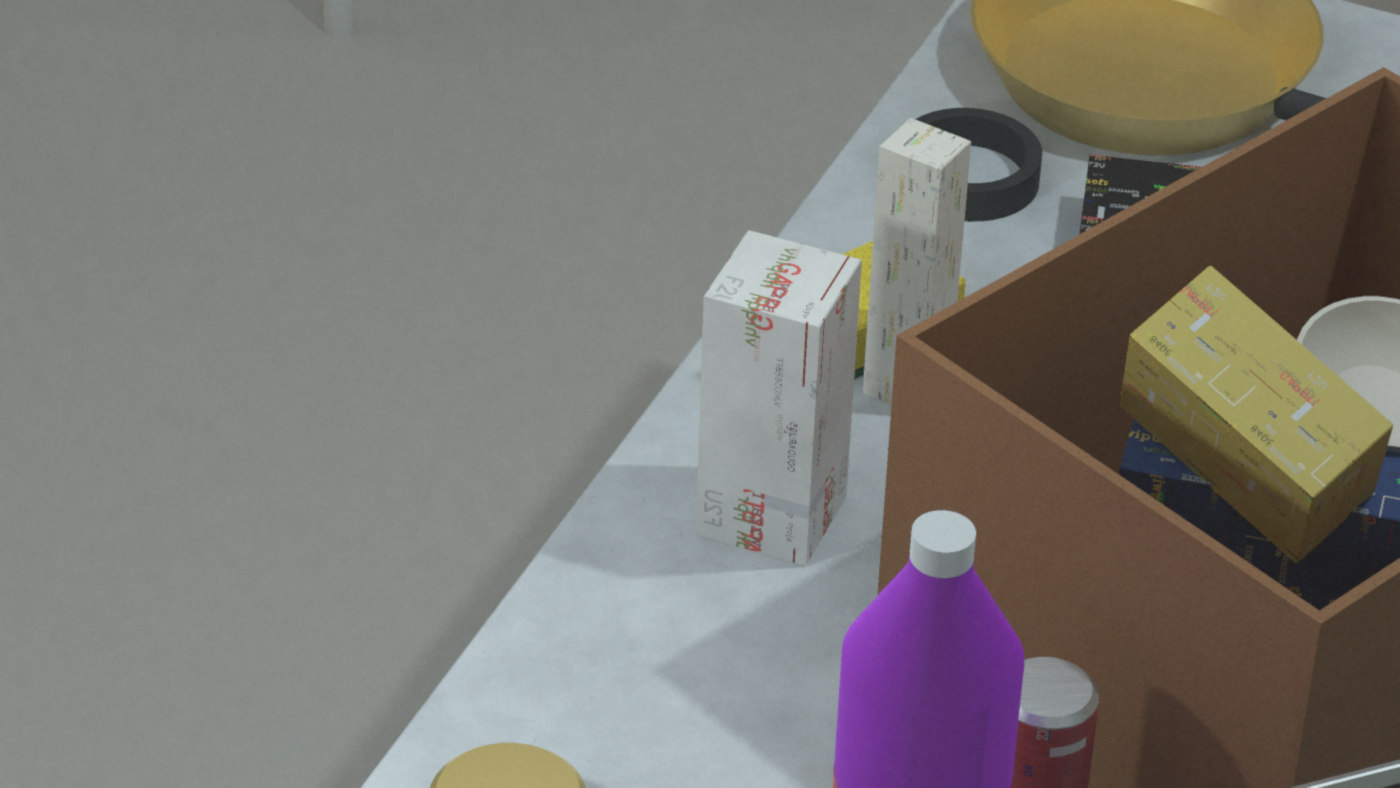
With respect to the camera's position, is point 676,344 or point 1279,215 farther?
point 676,344

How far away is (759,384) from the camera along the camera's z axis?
220.7cm

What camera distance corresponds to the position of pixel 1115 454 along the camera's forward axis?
7.545 ft

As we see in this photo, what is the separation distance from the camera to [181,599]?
326.1 cm

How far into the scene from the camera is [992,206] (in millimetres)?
2539

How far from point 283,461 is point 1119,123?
1075mm

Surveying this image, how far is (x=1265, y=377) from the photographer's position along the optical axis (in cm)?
204.5

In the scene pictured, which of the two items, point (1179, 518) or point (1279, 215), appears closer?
point (1179, 518)

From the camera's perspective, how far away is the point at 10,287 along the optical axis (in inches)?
141.19

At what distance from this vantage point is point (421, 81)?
12.674ft

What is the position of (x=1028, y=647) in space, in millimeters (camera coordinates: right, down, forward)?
(178, 137, 2118)

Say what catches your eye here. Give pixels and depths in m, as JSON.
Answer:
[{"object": "box", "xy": [776, 396], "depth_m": 2.207}]

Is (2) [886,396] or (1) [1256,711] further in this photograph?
(2) [886,396]

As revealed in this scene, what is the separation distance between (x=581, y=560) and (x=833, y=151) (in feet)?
5.12

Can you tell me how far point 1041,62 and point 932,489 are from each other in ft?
2.08

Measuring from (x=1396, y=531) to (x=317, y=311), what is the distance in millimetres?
1654

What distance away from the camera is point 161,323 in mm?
3550

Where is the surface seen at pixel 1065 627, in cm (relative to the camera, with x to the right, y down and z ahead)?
(19.5, 12.5, 208.4)
